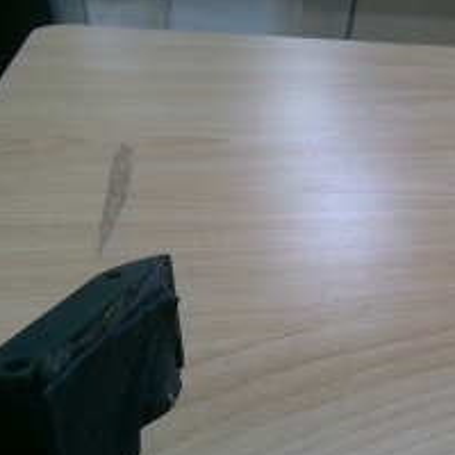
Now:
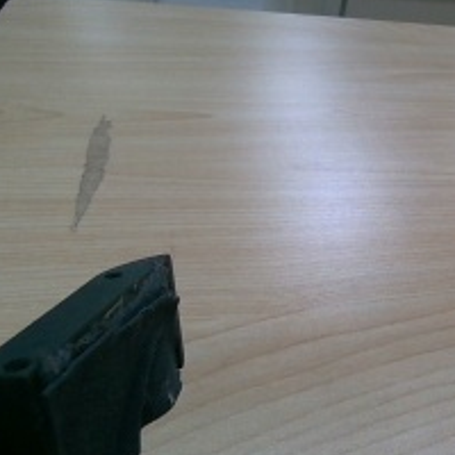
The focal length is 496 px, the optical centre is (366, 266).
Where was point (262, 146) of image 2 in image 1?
[275, 170]
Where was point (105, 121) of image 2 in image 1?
[126, 147]
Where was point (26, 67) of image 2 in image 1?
[50, 96]
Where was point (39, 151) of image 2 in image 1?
[65, 177]
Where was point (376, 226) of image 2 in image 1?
[385, 246]
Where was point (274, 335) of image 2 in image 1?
[288, 352]
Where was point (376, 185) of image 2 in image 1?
[384, 206]
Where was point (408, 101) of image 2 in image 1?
[414, 122]
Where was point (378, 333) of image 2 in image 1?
[388, 350]
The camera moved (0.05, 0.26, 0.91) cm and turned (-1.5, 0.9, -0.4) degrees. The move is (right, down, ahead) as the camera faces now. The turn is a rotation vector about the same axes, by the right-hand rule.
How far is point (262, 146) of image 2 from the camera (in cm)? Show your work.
Match in image 1: (275, 170)
Lens distortion: small
Without the rotation = (275, 170) rotated by (1.5, -0.9, 0.4) degrees = (267, 155)
Shift in y = 155 - 146 = 9 px, too small to triangulate
Depth ≈ 25.1 cm
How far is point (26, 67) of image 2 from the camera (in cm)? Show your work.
Match in image 1: (50, 96)
Lens distortion: too large to triangulate
Depth ≈ 27.7 cm
